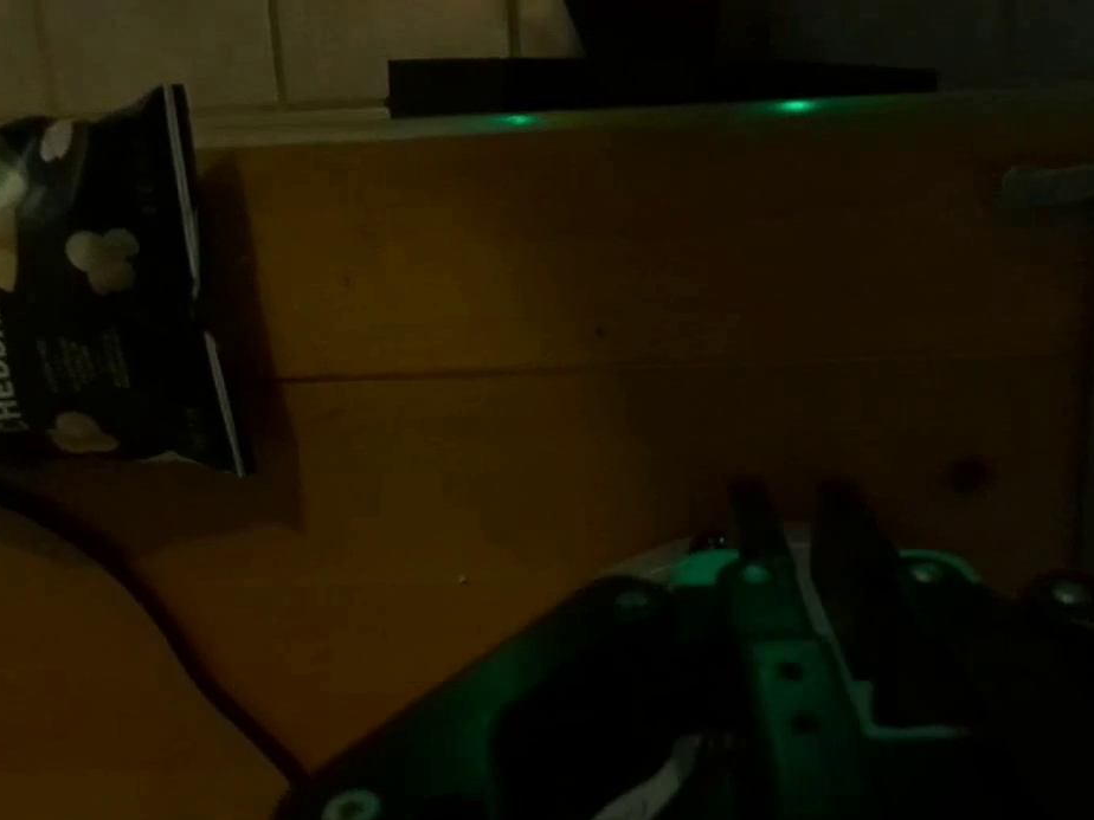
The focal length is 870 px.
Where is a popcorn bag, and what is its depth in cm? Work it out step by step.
Position in the image: (53, 297)
Endpoints: (63, 118), (63, 453)
Span in the image = 453 - 118 = 335 px
Actual span ≈ 10.4 cm
Depth = focal length · actual span / span in the image = 870 · 10.4 / 335 = 27.0 cm
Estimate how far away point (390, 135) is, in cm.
29.3
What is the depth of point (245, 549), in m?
0.325
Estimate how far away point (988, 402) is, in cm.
30.0
